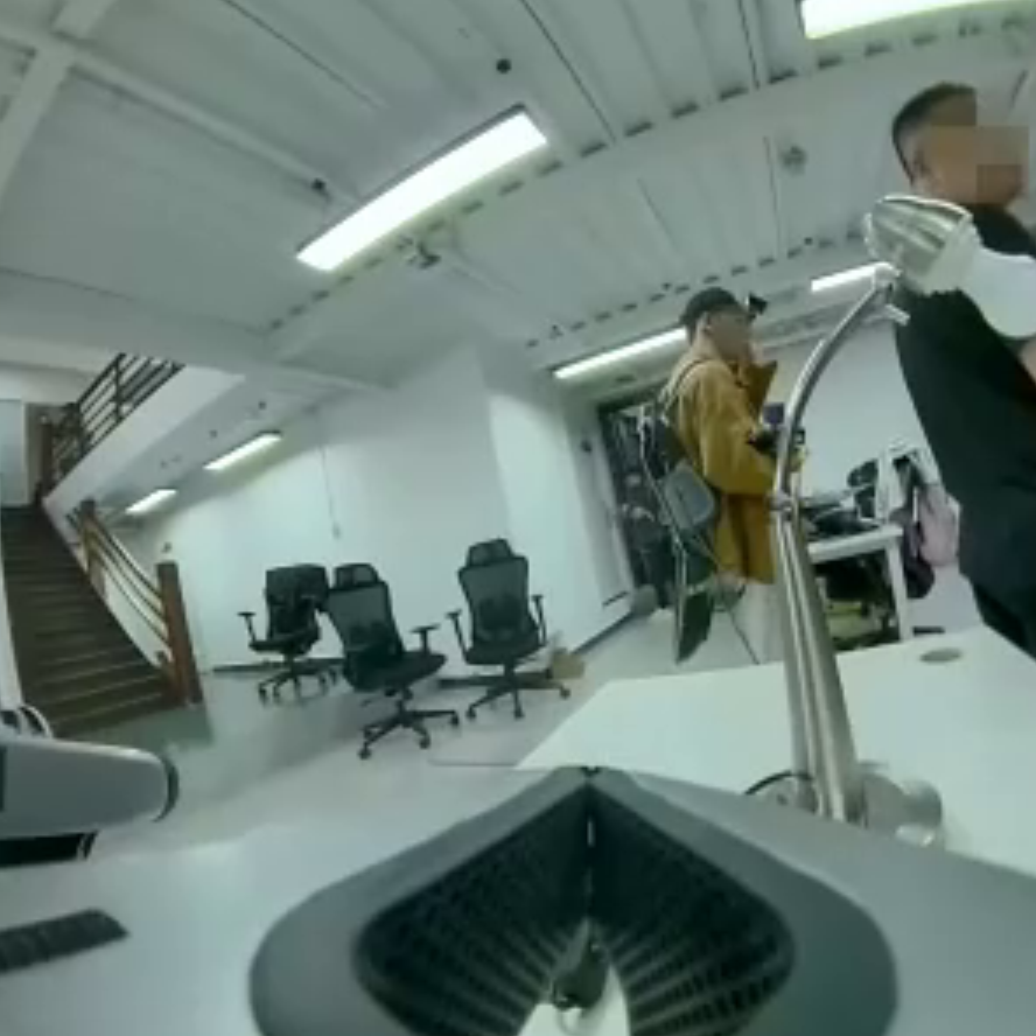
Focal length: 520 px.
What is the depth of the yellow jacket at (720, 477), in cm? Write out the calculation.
True size ~ 60.4 cm
Endpoints: (719, 564), (722, 361)
Size in pixels = sqrt((722 - 719)**2 + (564 - 361)**2) = 203 px
Distance = focal length * true size / size in pixels = 520 * 60.4 / 203 = 154.7 cm
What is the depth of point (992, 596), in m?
0.761
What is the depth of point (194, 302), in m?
2.731
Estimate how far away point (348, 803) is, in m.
2.319
